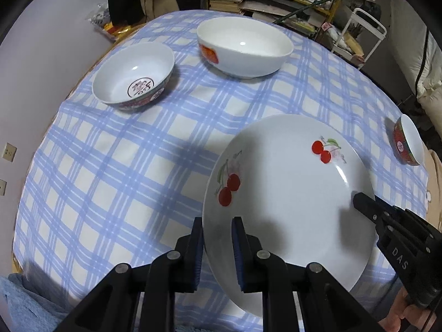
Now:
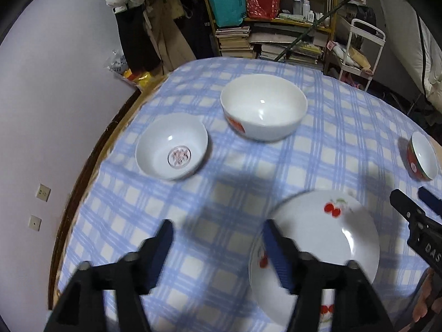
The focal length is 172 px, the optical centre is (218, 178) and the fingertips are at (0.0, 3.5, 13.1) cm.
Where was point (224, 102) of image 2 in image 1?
[200, 32]
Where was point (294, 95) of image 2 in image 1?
[279, 41]
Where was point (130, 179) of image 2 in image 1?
[85, 115]
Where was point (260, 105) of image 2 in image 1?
[240, 44]
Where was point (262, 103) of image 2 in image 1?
[242, 44]
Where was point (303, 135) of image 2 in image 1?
[284, 80]
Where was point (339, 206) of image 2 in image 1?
[330, 150]
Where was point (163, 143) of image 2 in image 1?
[126, 74]
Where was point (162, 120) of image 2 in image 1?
[129, 50]
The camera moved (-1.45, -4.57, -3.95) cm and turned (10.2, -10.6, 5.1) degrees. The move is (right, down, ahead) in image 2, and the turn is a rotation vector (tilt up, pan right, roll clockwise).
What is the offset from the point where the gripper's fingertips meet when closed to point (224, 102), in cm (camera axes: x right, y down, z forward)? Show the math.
Match in image 1: (200, 32)
Lens distortion: too large to triangulate
Depth ≈ 24.9 cm
Right of the camera ≈ 0.9 cm
Down from the camera ≈ -11.8 cm
Offset = (right, down, depth) - fingertips = (0.9, -11.8, 24.9) - (0.0, 3.5, 13.1) = (0.9, -15.3, 11.8) cm
Would the fingertips close on that exact spot? no
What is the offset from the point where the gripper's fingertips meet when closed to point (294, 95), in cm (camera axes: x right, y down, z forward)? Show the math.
Match in image 1: (279, 41)
Lens distortion: too large to triangulate
Depth ≈ 24.6 cm
Right of the camera ≈ 12.8 cm
Down from the camera ≈ -14.0 cm
Offset = (right, down, depth) - fingertips = (12.8, -14.0, 24.6) - (0.0, 3.5, 13.1) = (12.8, -17.5, 11.5) cm
Would the fingertips close on that exact spot? no
